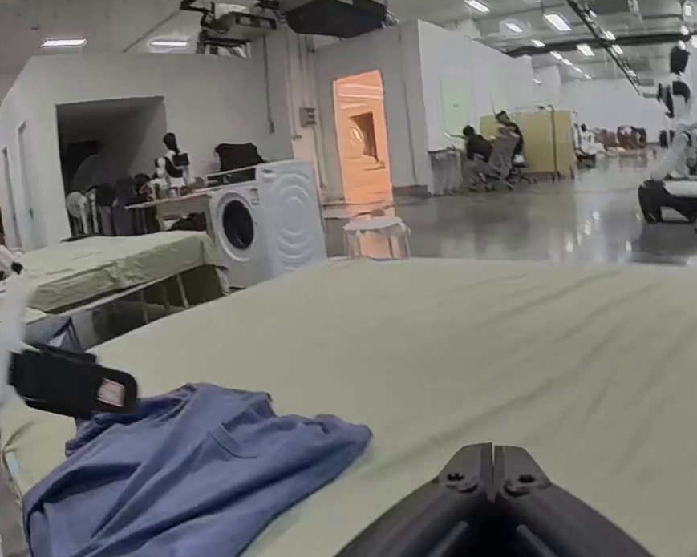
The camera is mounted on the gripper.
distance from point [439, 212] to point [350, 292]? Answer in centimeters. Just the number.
497.5
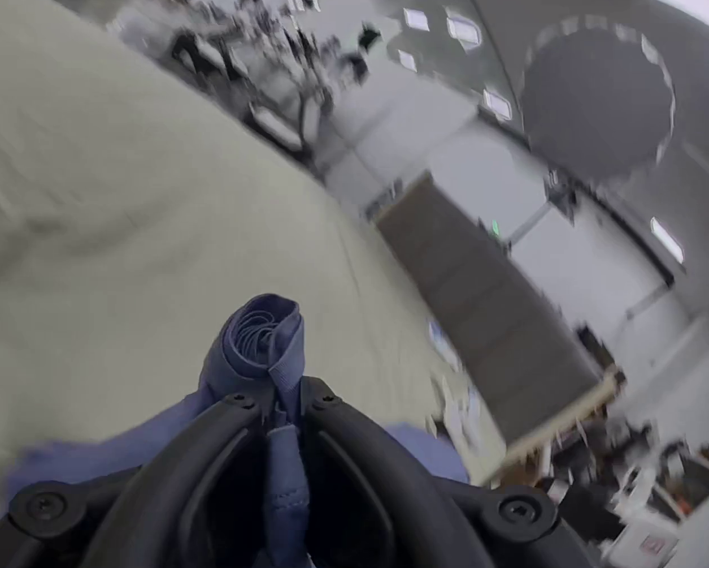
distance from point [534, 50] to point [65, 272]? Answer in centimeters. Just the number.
191.8
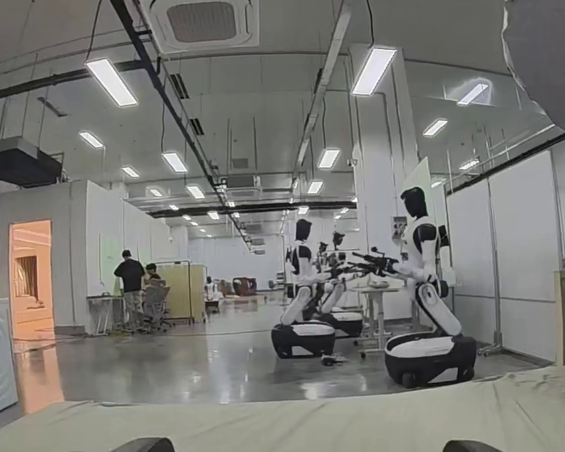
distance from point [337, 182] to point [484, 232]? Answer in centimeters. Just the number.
492.4
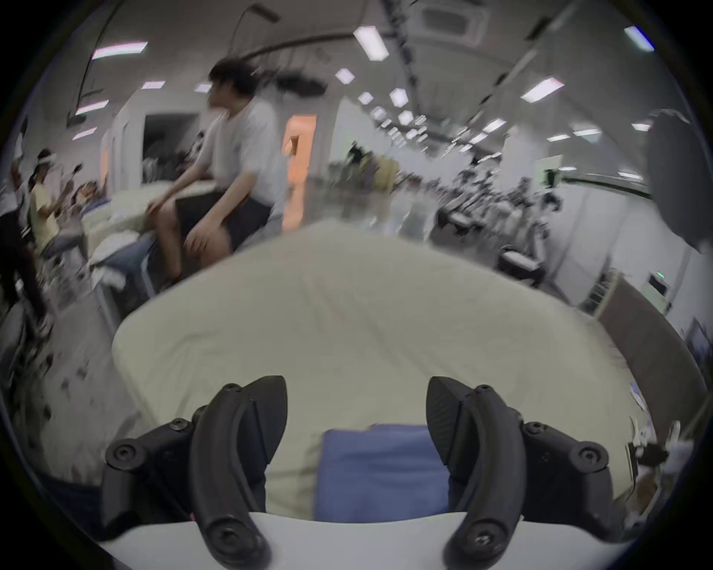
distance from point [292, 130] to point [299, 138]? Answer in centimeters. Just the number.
43.5
